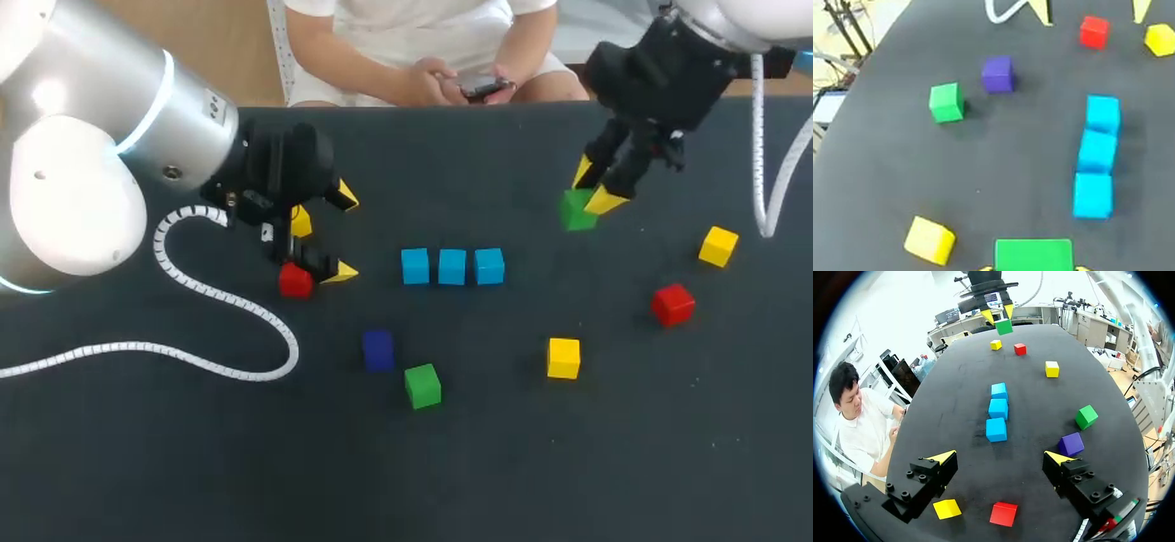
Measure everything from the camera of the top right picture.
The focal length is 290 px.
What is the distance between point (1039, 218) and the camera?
0.832ft

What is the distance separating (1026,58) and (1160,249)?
27.1 cm

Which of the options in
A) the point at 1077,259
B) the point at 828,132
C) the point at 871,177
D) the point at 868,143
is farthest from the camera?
the point at 828,132

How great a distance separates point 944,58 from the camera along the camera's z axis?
0.390 metres

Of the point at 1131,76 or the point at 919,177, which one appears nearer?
the point at 919,177

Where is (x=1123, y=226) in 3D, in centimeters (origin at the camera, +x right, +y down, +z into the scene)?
(11.5, 8.1, 23.4)

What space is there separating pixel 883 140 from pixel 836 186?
0.081 meters

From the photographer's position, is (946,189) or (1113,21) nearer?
(946,189)

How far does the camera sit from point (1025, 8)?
0.424 metres

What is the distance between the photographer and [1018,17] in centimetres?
41.4

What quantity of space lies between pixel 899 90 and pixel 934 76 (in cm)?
5.1

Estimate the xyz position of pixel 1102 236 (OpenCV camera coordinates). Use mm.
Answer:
(95, 89, 234)

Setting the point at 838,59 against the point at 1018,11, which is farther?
the point at 838,59

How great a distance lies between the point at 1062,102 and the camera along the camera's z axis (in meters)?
0.316

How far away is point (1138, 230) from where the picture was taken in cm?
22.9

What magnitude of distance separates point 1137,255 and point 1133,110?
15.9 centimetres

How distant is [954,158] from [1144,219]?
0.198 meters

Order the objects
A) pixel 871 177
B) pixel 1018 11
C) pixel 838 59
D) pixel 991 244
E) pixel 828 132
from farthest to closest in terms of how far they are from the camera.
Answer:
pixel 838 59 → pixel 1018 11 → pixel 828 132 → pixel 871 177 → pixel 991 244

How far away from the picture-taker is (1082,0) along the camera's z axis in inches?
16.51

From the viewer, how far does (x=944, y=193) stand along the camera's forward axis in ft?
0.930

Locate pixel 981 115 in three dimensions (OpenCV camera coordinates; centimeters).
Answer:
(-1.4, -2.3, 32.6)

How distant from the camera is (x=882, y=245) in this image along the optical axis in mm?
266

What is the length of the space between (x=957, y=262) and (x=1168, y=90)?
0.999 feet
